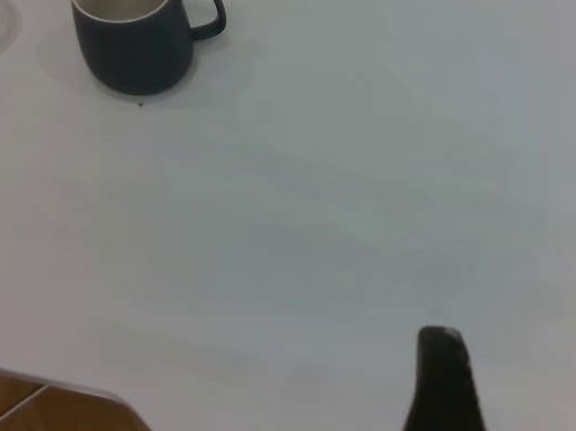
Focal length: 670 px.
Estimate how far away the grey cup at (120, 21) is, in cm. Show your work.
Physical size ≈ 10.7 cm
Edges: (72, 6), (194, 46)
Size in the image = √((194 − 72)² + (46 − 6)²) = 128 px
Distance = focal length × physical size / size in the image = 670 × 10.7 / 128 = 56.0 cm
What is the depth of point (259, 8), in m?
0.65
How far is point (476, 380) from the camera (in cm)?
47.1
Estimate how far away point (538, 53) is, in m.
0.64
